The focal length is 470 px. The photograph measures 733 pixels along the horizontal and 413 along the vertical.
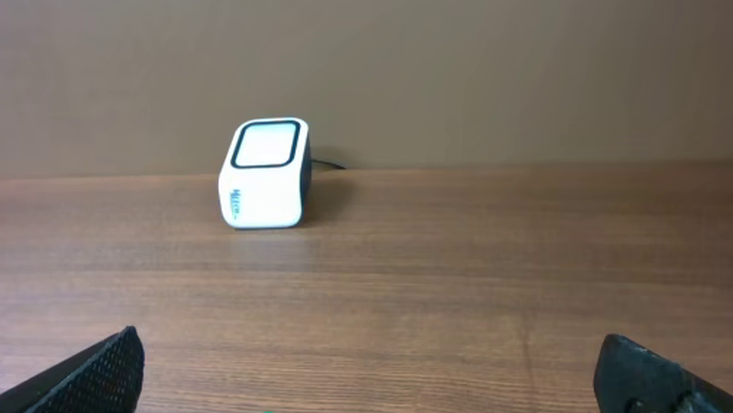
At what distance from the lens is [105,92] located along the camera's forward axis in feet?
2.075

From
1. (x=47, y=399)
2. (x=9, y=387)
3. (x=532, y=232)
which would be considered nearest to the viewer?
(x=47, y=399)

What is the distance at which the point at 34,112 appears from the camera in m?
0.660

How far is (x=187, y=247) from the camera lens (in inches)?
19.59

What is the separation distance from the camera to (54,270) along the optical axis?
47.9 centimetres

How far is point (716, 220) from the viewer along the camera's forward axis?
460 mm

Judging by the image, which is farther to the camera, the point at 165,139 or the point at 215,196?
the point at 165,139

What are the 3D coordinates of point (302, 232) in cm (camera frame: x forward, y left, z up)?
(50.5, 6.9, -2.7)

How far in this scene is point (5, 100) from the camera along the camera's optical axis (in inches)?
25.81

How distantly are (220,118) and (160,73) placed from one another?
0.096 m

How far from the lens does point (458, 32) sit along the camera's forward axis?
0.545 metres

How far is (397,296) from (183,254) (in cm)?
23.1

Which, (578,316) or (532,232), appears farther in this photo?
(532,232)

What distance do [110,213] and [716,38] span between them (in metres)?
0.744

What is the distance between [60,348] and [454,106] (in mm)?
477

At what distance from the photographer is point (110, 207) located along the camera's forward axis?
0.596 meters

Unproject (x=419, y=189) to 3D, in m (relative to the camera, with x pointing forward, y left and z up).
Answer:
(0.571, -0.064, 0.022)

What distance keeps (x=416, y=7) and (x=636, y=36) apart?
255 mm

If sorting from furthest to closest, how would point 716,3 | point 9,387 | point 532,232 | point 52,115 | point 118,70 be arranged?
point 52,115
point 118,70
point 716,3
point 532,232
point 9,387

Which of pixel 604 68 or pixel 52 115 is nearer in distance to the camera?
pixel 604 68

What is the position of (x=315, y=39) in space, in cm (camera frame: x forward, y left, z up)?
(56.7, 6.3, 20.5)

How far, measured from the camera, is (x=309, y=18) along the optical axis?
555 mm

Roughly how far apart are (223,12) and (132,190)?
0.268 metres
